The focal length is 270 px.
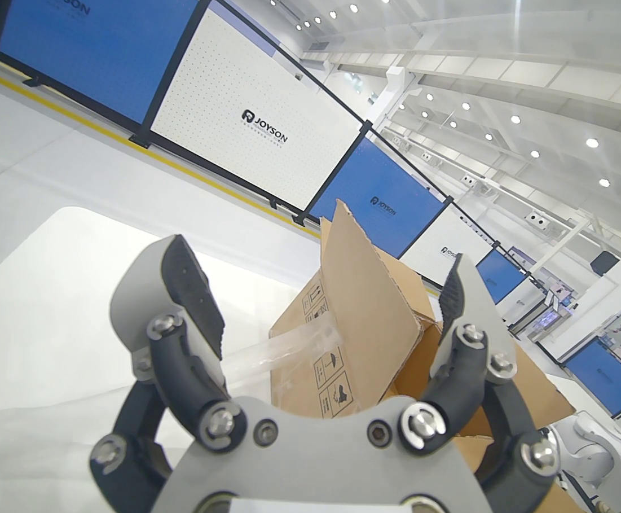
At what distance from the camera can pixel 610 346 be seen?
5086mm

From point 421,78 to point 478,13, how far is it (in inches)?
98.64

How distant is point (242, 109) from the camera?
2.029 metres

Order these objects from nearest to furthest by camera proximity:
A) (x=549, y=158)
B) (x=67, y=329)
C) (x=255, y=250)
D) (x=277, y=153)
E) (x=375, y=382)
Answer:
(x=375, y=382) → (x=67, y=329) → (x=255, y=250) → (x=277, y=153) → (x=549, y=158)

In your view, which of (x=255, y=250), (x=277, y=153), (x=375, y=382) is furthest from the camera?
(x=277, y=153)

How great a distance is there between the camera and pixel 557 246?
6.568 m

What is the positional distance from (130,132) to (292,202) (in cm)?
140.4

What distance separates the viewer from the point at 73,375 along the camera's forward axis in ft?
0.929

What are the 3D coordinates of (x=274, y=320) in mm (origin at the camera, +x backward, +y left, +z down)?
(-527, 67, 124)

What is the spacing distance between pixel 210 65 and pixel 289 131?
0.724m

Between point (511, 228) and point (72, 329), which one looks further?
point (511, 228)

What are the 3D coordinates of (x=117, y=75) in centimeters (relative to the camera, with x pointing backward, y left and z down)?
(-173.6, 131.7, -122.2)

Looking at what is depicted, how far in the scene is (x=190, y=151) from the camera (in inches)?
84.13

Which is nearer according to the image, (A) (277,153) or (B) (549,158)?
(A) (277,153)

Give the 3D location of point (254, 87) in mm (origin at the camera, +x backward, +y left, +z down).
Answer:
(-1955, 426, -1268)

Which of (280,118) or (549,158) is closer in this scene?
(280,118)

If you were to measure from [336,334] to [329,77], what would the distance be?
10.053 meters

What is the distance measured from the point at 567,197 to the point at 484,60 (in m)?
4.793

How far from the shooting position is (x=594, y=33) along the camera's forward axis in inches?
181.59

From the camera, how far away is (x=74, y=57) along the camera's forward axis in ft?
5.332

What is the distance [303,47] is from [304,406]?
37.009 ft

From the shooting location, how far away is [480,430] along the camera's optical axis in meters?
0.407

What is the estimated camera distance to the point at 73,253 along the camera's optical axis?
0.382 meters
